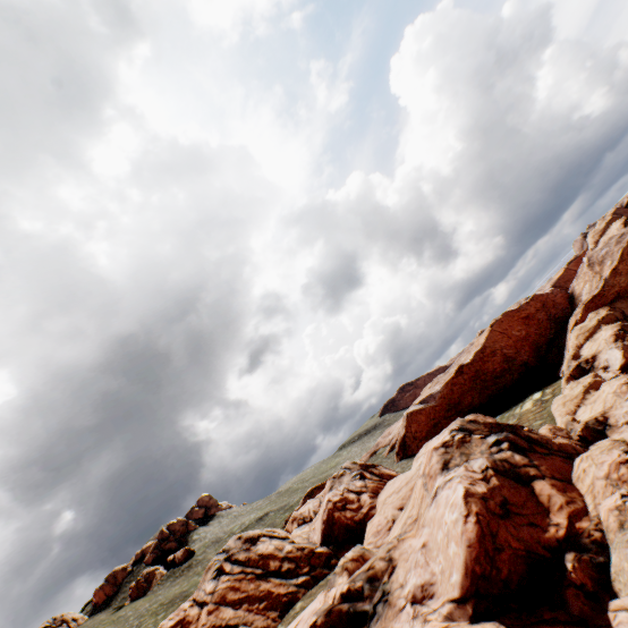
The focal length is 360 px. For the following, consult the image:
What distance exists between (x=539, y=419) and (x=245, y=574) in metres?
32.4

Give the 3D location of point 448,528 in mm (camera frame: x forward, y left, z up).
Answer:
(18879, -6748, -10785)

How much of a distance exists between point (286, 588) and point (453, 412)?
3533 centimetres

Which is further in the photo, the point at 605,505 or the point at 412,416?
the point at 412,416

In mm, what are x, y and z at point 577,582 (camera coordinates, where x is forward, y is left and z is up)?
(14912, -10345, -10509)

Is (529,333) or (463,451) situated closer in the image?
(463,451)

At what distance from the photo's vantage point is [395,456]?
2392 inches

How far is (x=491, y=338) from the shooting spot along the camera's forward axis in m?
57.4

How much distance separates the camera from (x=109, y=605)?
71.6 m

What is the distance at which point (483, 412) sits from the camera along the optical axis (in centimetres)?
5378

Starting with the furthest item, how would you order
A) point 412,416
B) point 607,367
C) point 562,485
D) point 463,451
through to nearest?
1. point 412,416
2. point 607,367
3. point 463,451
4. point 562,485

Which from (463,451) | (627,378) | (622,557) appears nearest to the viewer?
(622,557)

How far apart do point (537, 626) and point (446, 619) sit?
148 inches

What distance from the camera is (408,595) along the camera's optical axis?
1986 cm

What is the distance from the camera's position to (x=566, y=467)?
828 inches

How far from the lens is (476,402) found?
57241 millimetres

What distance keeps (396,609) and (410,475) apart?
19.8 meters

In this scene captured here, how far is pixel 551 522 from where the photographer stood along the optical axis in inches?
687

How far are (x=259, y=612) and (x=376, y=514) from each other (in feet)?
42.7

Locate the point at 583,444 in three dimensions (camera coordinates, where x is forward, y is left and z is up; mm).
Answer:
(25104, -18082, -8764)

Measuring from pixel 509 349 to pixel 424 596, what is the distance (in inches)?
1807

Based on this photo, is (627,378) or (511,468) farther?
(627,378)

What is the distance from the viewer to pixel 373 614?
21272mm
